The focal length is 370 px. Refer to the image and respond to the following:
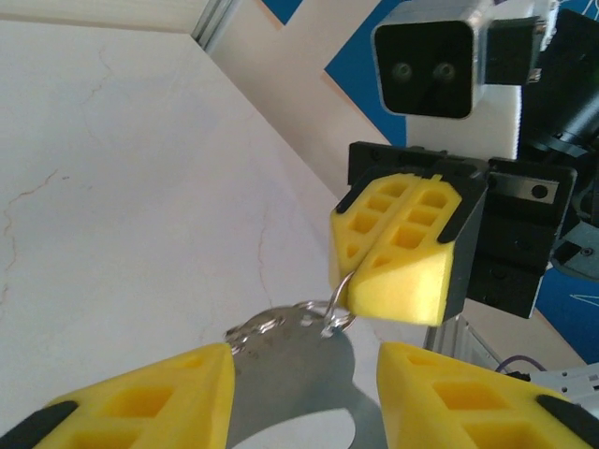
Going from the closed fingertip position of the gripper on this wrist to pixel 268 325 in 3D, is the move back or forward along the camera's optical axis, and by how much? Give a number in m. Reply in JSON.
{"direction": "forward", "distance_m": 0.029}

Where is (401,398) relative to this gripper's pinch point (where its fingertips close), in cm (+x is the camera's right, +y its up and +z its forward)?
(1.9, 0.0, -2.0)

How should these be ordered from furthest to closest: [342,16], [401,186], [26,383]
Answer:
[342,16]
[26,383]
[401,186]

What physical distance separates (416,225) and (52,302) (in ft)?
0.992

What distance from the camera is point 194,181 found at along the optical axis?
1.593ft

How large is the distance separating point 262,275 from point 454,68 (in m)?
0.362

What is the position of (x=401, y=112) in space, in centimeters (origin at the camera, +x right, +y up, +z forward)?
(4.7, 5.2, 17.1)

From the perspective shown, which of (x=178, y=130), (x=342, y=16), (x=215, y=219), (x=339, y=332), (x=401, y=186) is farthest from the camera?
(x=342, y=16)

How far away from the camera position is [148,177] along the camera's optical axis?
17.36 inches

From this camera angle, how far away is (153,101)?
0.525m

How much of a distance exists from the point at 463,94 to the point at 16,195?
372 mm

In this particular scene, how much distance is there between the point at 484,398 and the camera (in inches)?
2.73

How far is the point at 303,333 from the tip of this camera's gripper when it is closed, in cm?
3.3

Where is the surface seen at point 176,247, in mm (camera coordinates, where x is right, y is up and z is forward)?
(-137, -26, 408)

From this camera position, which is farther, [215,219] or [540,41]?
[215,219]

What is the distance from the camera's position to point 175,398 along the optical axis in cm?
6.6

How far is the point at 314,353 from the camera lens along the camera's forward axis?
0.129 m

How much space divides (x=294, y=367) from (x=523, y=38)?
14.4cm

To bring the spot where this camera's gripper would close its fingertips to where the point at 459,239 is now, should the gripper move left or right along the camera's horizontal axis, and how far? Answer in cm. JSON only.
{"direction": "right", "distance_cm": 5.5}

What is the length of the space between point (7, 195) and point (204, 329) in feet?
0.713

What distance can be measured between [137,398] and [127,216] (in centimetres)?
35.6

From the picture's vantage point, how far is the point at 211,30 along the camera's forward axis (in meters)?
0.732

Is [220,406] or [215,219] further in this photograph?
[215,219]

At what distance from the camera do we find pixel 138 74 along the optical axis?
53.9 cm

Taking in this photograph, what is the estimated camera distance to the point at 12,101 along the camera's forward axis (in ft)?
1.253

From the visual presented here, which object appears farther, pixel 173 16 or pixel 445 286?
pixel 173 16

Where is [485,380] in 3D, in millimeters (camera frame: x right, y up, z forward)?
(36, -30, 70)
